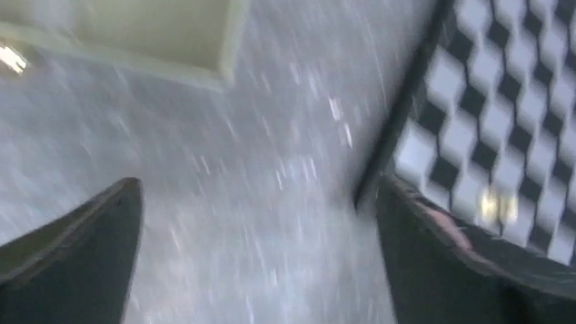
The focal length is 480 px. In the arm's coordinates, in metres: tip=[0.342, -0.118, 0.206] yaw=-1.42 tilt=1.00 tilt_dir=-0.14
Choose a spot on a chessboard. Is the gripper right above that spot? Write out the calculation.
Chessboard: pixel (519, 110)
Spot straight below the gripper: (140, 169)
Error right in the picture ≈ 0.352 m
Error up in the picture ≈ 0.050 m
Picture right, in the arm's axes = (cos(yaw), sin(yaw)) = (cos(-1.42), sin(-1.42)) = (0.150, -0.989)
Picture up, in the arm's axes = (-sin(yaw), cos(yaw)) = (0.989, 0.150)
Move = error right × picture right + error up × picture up = 0.352 × (0.150, -0.989) + 0.050 × (0.989, 0.150) = (0.102, -0.341) m
New position = tip + move = (0.342, -0.118) + (0.102, -0.341) = (0.444, -0.459) m
Distance to move = √(0.102² + (-0.341)²) = 0.356 m
Lined up (within 0.02 m)? 0.356 ≥ 0.02, so no
